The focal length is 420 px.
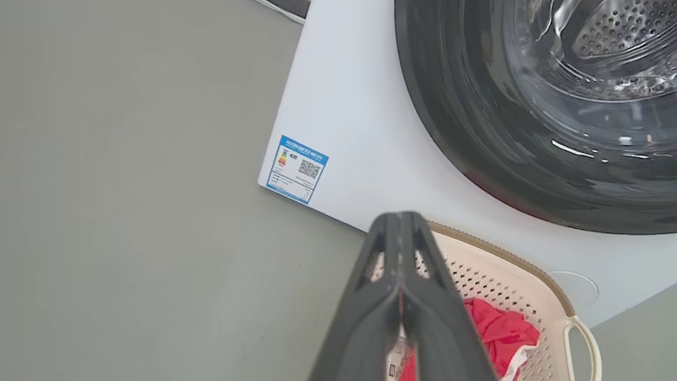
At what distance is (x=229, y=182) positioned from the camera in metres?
0.684

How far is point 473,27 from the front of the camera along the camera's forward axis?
16.14 inches

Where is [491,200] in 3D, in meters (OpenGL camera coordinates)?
(0.208, -0.014, -0.553)

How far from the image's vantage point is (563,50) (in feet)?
1.417

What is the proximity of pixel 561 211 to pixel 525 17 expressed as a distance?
24.0cm

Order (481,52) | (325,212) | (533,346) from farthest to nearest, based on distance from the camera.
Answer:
1. (325,212)
2. (533,346)
3. (481,52)

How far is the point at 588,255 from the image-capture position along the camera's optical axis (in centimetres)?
55.3

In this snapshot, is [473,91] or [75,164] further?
[75,164]

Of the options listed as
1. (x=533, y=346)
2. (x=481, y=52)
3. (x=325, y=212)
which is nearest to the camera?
(x=481, y=52)

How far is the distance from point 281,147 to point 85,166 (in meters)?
0.264

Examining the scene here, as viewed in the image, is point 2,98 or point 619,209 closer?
point 619,209

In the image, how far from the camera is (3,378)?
45.4 centimetres

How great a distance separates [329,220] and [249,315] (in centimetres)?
20.0

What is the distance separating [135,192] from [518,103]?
51.9 centimetres

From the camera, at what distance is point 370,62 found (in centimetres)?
49.0

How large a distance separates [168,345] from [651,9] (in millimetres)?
644

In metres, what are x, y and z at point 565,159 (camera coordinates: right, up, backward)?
(0.270, 0.038, -0.473)

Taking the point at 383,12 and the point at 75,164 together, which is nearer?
the point at 383,12

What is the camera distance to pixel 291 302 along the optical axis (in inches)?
23.28

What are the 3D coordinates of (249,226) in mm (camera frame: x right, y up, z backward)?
(-127, -53, -648)

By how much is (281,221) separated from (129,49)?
0.421 metres

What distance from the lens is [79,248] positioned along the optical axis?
0.558m

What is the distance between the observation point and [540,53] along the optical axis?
435mm
